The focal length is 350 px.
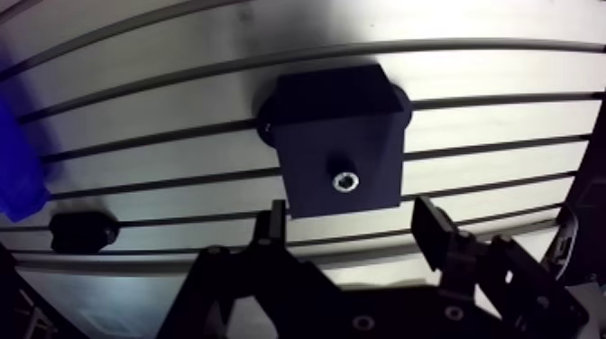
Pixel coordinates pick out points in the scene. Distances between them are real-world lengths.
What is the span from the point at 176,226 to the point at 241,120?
15.2cm

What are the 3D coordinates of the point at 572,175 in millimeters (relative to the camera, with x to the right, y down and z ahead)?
(324, 3, 299)

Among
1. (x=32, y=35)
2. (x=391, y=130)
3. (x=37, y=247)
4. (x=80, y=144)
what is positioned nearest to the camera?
(x=391, y=130)

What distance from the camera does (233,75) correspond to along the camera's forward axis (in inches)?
9.56

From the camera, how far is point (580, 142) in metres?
0.269

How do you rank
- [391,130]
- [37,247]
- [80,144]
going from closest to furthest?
[391,130]
[80,144]
[37,247]

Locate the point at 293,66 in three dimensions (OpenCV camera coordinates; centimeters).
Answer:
(0.3, -7.6, 23.8)

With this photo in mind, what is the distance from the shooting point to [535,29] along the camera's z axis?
0.666 ft

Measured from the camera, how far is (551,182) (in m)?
0.304

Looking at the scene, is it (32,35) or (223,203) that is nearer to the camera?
(32,35)

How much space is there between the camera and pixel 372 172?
0.207 m

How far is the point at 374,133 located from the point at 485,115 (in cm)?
13.9

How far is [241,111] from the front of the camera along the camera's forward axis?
0.262 meters

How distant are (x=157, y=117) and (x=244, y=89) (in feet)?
0.254

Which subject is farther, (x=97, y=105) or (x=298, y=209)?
(x=97, y=105)

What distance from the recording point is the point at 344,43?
22.4 cm

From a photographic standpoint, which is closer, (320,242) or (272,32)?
(272,32)

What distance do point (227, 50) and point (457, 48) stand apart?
0.552 feet

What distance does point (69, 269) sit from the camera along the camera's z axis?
40.7cm

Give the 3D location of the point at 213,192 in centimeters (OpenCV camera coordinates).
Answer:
(-7.1, 1.8, 31.6)

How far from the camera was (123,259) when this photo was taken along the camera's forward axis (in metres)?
0.395

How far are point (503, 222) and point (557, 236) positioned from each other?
110mm

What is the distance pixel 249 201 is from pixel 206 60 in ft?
0.462
